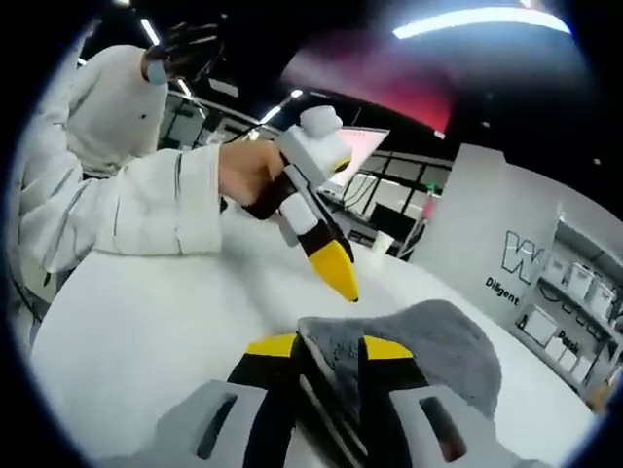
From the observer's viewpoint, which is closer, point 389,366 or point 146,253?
point 389,366

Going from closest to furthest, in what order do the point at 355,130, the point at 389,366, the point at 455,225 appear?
the point at 389,366
the point at 355,130
the point at 455,225

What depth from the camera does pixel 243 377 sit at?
0.07m

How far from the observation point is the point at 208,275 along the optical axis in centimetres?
18.7

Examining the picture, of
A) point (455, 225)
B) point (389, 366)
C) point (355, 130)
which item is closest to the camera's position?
point (389, 366)

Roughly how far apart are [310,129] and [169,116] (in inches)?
238.40

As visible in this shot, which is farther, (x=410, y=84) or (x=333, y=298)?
(x=410, y=84)

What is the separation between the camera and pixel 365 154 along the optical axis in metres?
0.53

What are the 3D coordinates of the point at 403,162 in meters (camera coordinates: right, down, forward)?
(1.776, -1.801, 4.093)

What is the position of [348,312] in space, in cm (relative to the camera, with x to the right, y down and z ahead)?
(3.3, 8.8, 25.3)

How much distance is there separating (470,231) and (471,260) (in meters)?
0.38

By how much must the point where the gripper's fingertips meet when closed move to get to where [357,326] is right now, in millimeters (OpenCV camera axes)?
(21, 23, 56)

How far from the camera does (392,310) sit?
0.32 metres

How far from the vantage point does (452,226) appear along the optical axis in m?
2.39

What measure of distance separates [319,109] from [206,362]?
0.24 metres

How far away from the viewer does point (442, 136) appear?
18.03 inches

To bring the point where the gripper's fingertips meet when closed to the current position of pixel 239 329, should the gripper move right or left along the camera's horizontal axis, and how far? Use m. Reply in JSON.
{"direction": "left", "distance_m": 0.078}

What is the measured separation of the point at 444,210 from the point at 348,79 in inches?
100.28

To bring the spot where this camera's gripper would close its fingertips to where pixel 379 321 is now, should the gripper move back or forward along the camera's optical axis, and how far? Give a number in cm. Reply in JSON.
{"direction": "forward", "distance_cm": 7.8}

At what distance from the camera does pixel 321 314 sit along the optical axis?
8.70 inches

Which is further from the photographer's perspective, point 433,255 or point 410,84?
point 433,255

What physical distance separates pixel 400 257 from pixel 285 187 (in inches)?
113.47

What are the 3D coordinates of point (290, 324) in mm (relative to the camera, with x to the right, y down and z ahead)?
(-31, 76, 183)

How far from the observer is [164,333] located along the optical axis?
0.321 feet

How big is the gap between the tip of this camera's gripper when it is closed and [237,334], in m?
0.08

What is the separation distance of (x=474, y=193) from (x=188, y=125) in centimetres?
639.5

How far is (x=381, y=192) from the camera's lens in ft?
14.63
